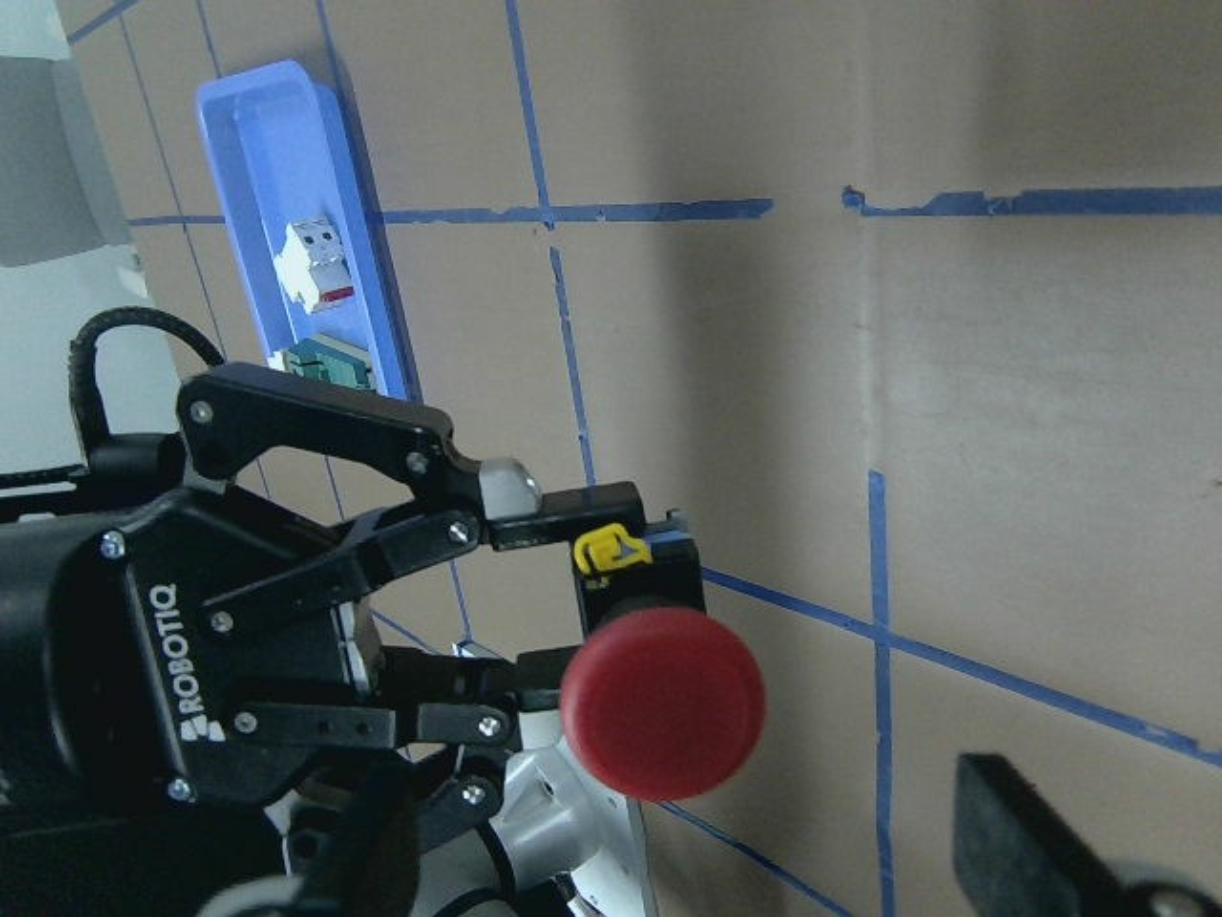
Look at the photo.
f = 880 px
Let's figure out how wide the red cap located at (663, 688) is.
The red cap located at (663, 688): about 0.039 metres.

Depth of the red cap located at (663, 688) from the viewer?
About 0.165 metres from the camera.

